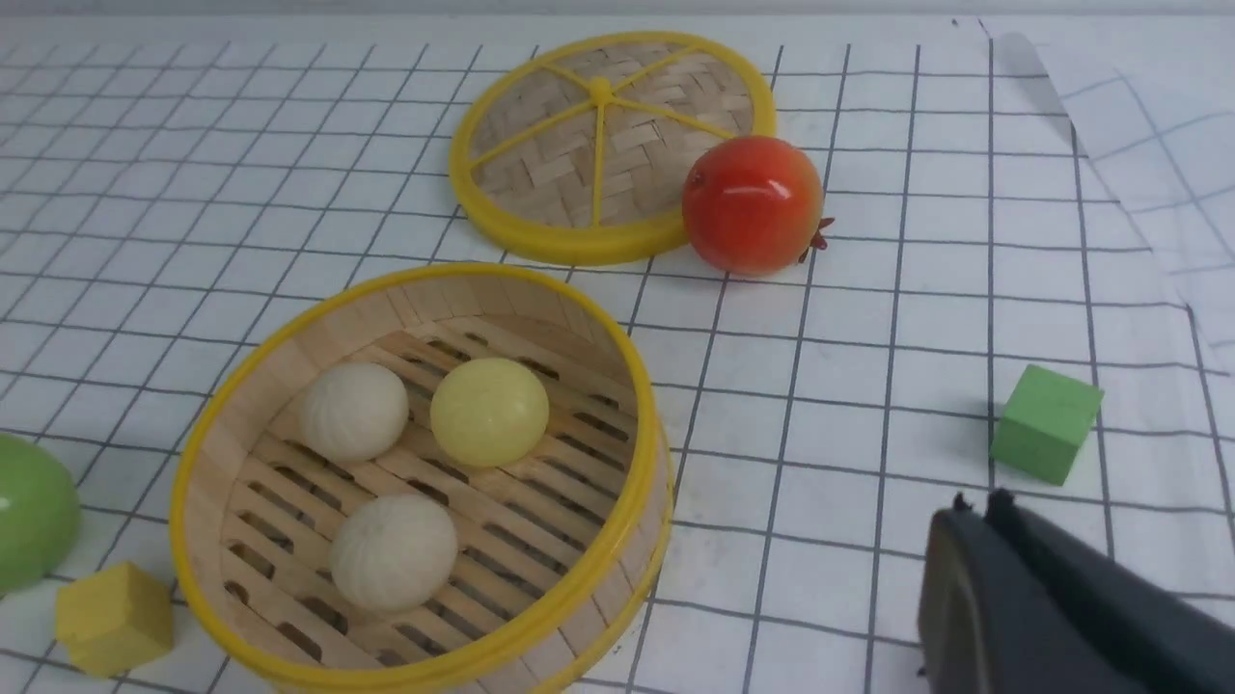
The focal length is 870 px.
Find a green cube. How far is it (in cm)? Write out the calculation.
Pixel: (1045, 421)
Endpoints: (1024, 473), (1066, 376)
Span in pixels = √((1066 − 1024)² + (473 − 376)²) = 106 px
Real span ≈ 4.7 cm
Depth = focal length × real span / span in pixels = 870 × 4.7 / 106 = 38.6 cm
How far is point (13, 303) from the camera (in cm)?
61.7
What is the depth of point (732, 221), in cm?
46.2
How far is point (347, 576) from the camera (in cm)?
37.8
